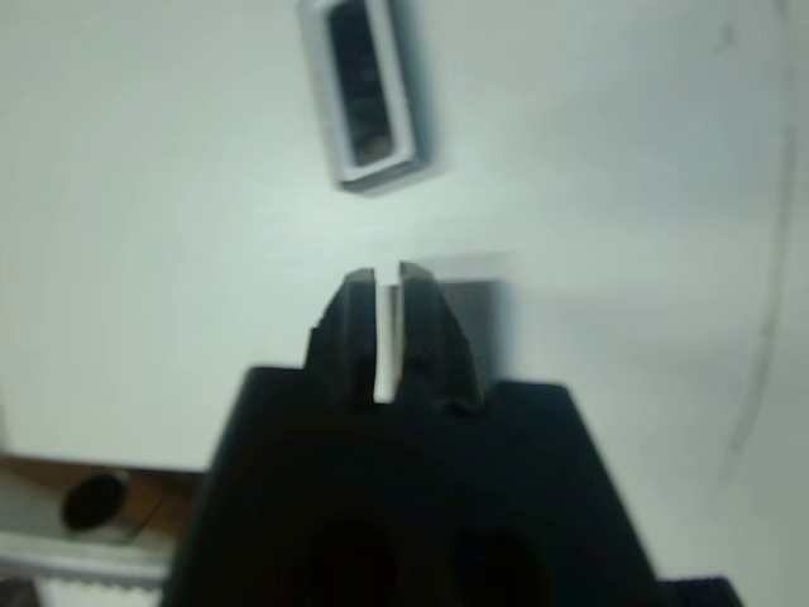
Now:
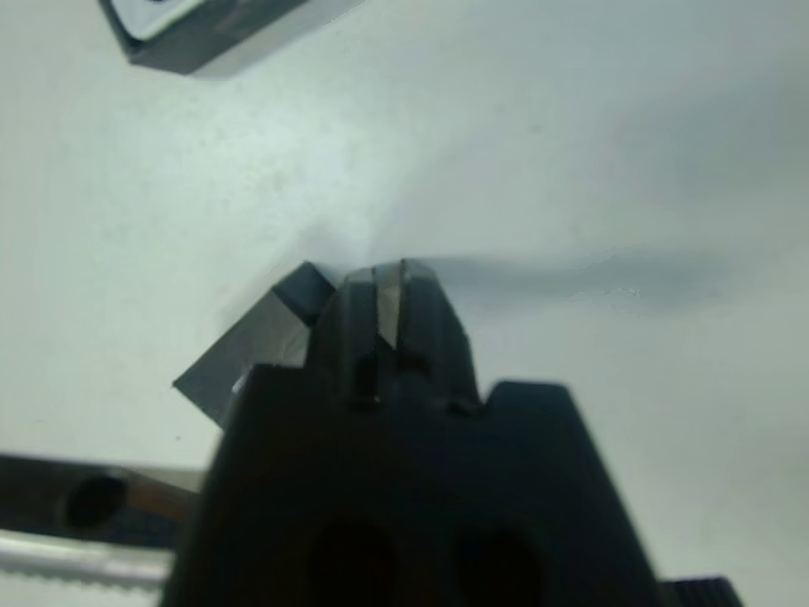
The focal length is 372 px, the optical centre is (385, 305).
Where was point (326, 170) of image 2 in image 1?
[408, 242]
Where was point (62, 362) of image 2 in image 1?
[239, 326]
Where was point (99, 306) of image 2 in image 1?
[273, 296]
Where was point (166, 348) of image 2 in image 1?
[301, 325]
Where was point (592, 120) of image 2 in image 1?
[538, 236]
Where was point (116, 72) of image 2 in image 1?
[322, 186]
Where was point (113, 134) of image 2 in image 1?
[311, 212]
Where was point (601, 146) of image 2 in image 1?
[542, 248]
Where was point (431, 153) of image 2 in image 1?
[460, 241]
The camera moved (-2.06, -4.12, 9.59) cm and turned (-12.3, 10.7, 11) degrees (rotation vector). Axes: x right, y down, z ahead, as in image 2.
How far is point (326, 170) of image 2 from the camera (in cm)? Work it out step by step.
In image 1: (408, 242)
Lens distortion: small
Without the rotation = (408, 242) rotated by (12.3, -10.7, -11) degrees = (316, 158)
Shift in y = 158 - 170 = -12 px
Pixels from centre = 158 - 305 = -147 px
Depth = (focal length * move down - pixels from centre * move ahead) / shift = (372 * (-4.12) - (-147) * 9.59) / (-12) = (-1532.64 - (-1409.73)) / (-12) = -122.91 / (-12) = 10.2 cm
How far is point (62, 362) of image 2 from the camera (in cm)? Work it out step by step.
In image 1: (239, 326)
Lens distortion: small
Without the rotation = (239, 326) rotated by (12.3, -10.7, -11) degrees = (151, 282)
Shift in x = 151 - 62 = 89 px
Pixels from centre = 151 - 385 = -234 px
Depth = (focal length * move right - pixels from centre * move ahead) / shift = (372 * (-2.06) - (-234) * 9.59) / 89 = (-766.32 - (-2244.06)) / 89 = 1477.74 / 89 = 16.6 cm
